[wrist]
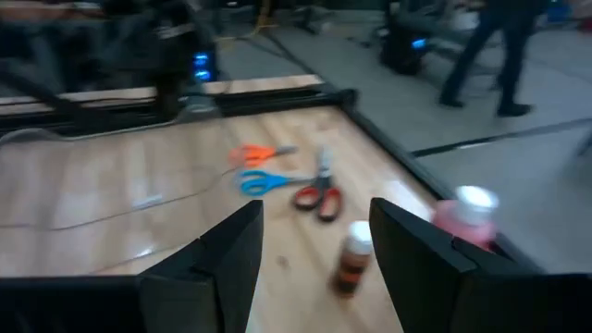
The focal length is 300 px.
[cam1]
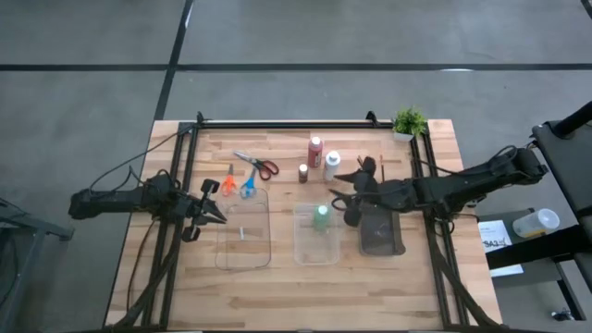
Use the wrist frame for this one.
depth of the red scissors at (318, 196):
0.459m
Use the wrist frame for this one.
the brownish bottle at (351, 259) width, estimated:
0.030m
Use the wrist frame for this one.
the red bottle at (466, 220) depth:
0.253m
